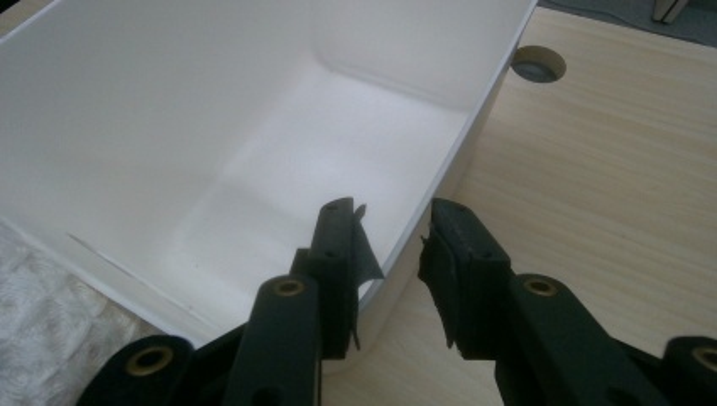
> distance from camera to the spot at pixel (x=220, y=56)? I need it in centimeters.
26.3 centimetres.
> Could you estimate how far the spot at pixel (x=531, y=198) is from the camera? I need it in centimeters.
26.7 centimetres.
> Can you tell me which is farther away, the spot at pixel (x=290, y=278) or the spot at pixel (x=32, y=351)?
The spot at pixel (x=32, y=351).
